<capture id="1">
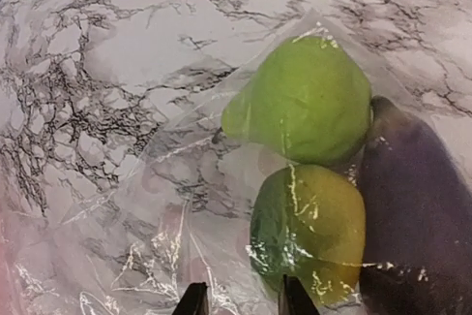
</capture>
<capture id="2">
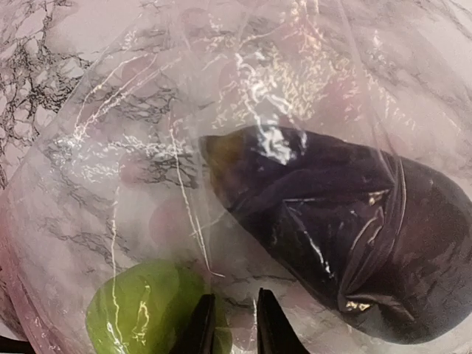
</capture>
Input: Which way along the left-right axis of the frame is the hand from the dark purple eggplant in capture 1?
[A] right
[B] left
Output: [B]
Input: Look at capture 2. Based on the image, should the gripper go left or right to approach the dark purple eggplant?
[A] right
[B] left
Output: [A]
